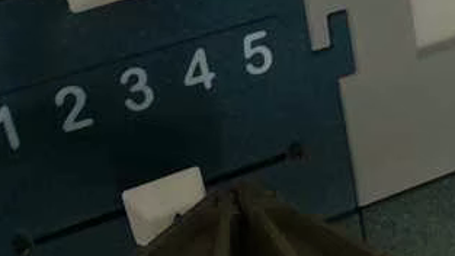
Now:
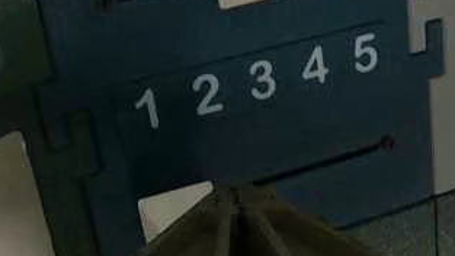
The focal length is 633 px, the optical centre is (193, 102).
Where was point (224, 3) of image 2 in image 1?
[75, 6]
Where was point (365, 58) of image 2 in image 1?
[258, 59]
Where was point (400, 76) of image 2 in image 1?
[302, 77]
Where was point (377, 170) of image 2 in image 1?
[287, 183]
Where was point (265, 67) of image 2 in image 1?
[138, 75]
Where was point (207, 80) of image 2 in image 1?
[71, 93]
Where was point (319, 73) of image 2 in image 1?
[203, 78]
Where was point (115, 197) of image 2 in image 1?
out of view
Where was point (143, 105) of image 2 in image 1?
out of view
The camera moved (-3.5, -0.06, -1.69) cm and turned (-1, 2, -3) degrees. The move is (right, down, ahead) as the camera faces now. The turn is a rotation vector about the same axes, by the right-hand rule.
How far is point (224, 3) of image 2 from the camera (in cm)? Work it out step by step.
In image 1: (75, 6)
Lens distortion: small
Corrected for the turn = (75, 6) rotated by (1, -2, 3) degrees = (57, -13)
Parallax in x = 57 − 224 = -167 px
Pixels from centre = 57 − 193 = -136 px
Depth = (focal length × move right − pixels from centre × move ahead) ÷ parallax = (633 × (-3.5) − (-136) × (-1.69)) ÷ (-167) = (-2215.5 − 229.84) ÷ (-167) = -2445.34 ÷ (-167) = 14.6 cm
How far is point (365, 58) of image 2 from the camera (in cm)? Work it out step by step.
In image 1: (258, 59)
Lens distortion: small
Corrected for the turn = (258, 59) rotated by (1, -2, 3) degrees = (238, 51)
Parallax in x = 238 − 365 = -127 px
Pixels from centre = 238 − 193 = 45 px
Depth = (focal length × move right − pixels from centre × move ahead) ÷ parallax = (633 × (-3.5) − 45 × (-1.69)) ÷ (-127) = (-2215.5 − (-76.05)) ÷ (-127) = -2139.45 ÷ (-127) = 16.8 cm
